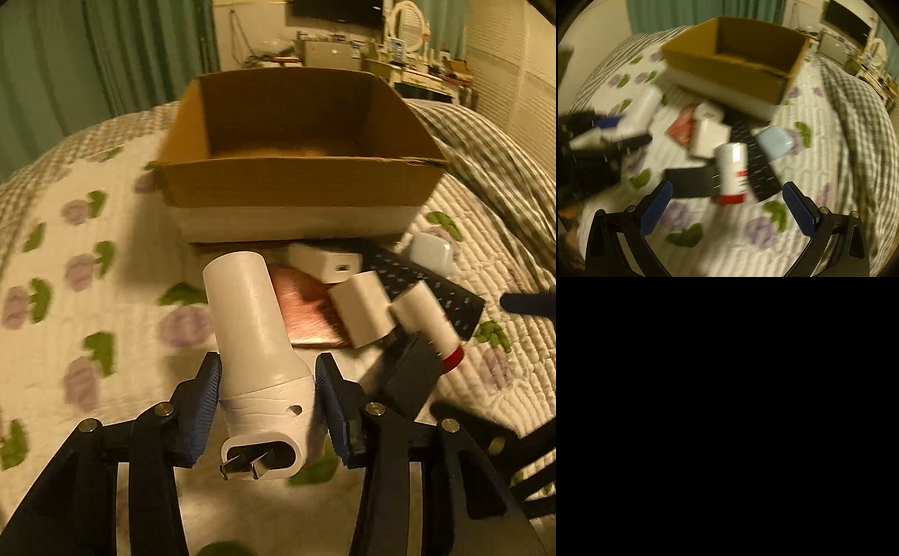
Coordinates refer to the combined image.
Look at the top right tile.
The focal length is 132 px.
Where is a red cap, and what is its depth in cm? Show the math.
Location: (732, 199)
Edge pixels: (717, 200), (745, 198)
Span in pixels = sqrt((745 - 717)^2 + (200 - 198)^2) = 28 px
True span ≈ 3.4 cm
Depth = focal length * true span / span in pixels = 132 * 3.4 / 28 = 16.0 cm
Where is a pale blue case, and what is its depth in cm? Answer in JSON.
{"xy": [774, 141], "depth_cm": 18.6}
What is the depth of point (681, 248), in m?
0.12
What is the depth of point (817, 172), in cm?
15.9
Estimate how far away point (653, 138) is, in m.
0.19
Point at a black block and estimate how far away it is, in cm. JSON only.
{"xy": [692, 182], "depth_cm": 14.6}
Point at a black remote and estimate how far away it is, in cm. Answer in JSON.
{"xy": [756, 162], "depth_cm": 17.4}
